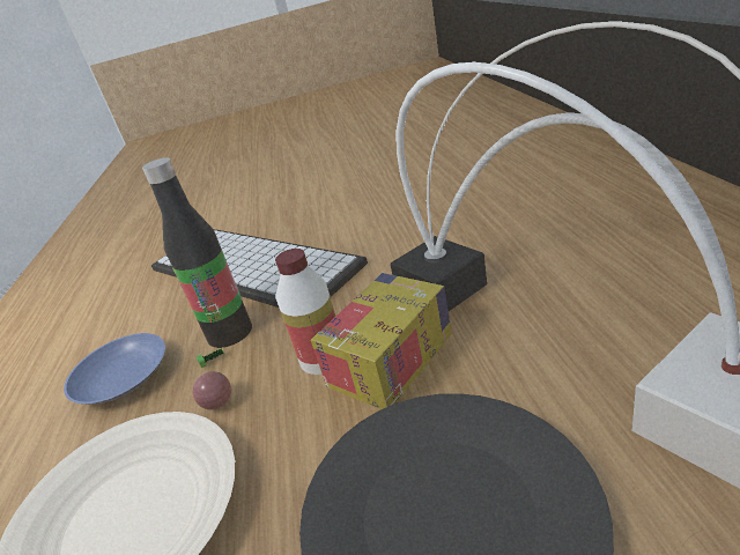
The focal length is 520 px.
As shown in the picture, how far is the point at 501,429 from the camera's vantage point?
441mm

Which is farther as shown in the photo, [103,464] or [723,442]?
[103,464]

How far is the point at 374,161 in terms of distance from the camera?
1.085 metres

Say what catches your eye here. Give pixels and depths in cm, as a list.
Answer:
- ball [212,390]: 52.3 cm
- bottle [302,304]: 51.1 cm
- box [383,339]: 48.4 cm

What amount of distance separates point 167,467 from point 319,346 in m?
0.184

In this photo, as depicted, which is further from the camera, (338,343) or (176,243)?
(176,243)

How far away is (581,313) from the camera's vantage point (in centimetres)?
56.0

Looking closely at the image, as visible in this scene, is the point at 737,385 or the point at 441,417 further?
the point at 441,417

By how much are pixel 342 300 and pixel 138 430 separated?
28.3 cm

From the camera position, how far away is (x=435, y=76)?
0.452m

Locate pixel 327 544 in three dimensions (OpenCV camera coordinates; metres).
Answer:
(-0.031, 0.196, 0.383)

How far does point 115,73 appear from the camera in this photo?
5.481 feet

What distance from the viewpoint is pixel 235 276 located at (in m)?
0.751

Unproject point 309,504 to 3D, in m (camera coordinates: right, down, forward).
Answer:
(-0.048, 0.180, 0.410)

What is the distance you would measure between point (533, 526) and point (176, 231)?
0.438 m

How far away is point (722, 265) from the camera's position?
38.2cm

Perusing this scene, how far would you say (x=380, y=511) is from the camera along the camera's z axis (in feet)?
1.331

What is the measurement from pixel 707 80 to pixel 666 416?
53.4cm
